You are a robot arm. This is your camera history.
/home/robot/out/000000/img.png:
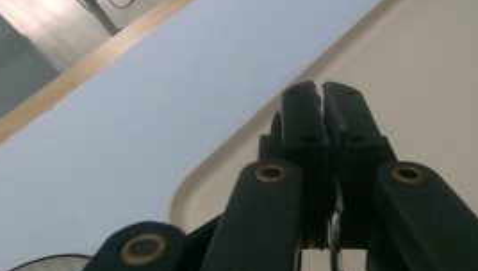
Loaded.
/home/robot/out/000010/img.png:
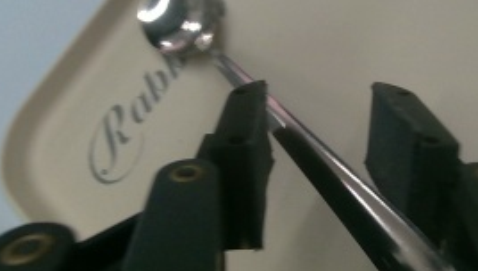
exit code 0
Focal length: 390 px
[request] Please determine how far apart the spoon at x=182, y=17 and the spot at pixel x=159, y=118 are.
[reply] ~5 cm.
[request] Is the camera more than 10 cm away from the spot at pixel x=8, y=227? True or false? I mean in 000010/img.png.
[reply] True.
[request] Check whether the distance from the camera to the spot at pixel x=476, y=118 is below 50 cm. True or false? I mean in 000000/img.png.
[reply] True.
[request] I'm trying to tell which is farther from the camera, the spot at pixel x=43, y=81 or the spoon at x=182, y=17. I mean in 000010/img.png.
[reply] The spot at pixel x=43, y=81.
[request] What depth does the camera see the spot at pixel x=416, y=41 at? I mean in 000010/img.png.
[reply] ~14 cm.
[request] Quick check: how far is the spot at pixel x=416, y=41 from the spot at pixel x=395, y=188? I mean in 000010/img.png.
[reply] ~8 cm.
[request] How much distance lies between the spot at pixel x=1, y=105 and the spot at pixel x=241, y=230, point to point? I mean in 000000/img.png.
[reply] ~189 cm.
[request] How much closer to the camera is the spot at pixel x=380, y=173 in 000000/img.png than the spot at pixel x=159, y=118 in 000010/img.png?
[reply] 10 cm.
